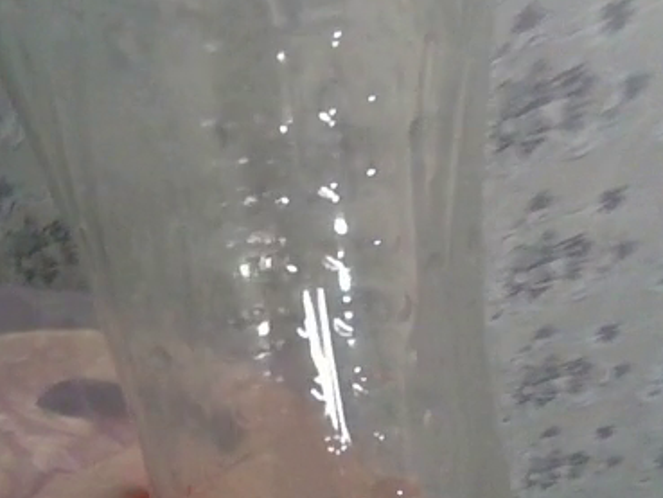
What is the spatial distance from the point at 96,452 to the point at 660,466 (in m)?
0.36

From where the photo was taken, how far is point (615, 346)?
394 millimetres

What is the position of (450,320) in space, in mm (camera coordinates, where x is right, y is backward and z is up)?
(64, -380, -39)

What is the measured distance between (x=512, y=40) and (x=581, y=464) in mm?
291

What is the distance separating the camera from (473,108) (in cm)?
31.8

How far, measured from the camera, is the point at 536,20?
294 mm

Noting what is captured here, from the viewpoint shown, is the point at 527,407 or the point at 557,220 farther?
the point at 527,407

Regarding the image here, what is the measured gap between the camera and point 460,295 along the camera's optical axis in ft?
1.23

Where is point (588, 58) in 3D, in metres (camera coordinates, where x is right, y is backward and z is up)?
(0.106, -0.301, 0.078)

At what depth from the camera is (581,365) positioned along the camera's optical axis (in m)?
0.40

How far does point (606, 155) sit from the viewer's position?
0.33 metres

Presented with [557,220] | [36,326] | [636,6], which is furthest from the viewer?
[557,220]

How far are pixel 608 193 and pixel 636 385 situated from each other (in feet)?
0.45

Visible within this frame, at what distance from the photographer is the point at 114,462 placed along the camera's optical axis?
302 millimetres

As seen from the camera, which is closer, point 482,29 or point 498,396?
point 482,29

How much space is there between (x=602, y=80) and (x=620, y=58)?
0.42 inches

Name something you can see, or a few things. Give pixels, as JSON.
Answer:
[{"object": "clear bottle", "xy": [309, 243]}]

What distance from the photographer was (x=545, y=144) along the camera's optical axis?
32.5 centimetres
